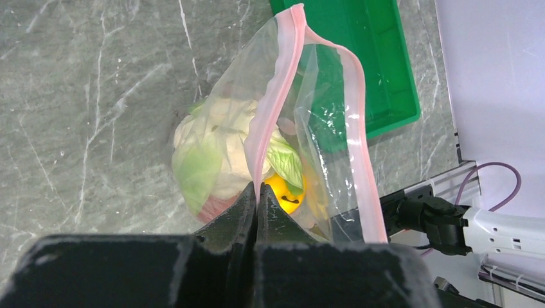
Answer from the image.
Q1. Which is nearer in depth, the surface at (428, 31) or the surface at (204, 75)? Return JSON.
A1. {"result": "surface at (204, 75)"}

Q2. Where along the depth axis is the surface at (313, 264), counting from the camera (cm)? Return JSON.
A2. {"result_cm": 3.2}

Q3. Looking at this photo, what's the depth of the surface at (72, 52) (cm)? Return JSON.
A3. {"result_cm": 35.8}

Q4. I'm wondering how far the surface at (162, 154) is from the surface at (428, 31). [cm] Return JSON.
A4. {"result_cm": 65.3}

Q5. Estimate how far the surface at (204, 75) lies from the surface at (211, 244) in the physical scene. [cm] Return JSON.
A5. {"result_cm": 39.7}

Q6. In terms of distance from the camera, by what margin does the surface at (211, 244) exceed the surface at (94, 265) (cm)? Return JSON.
A6. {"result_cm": 4.0}

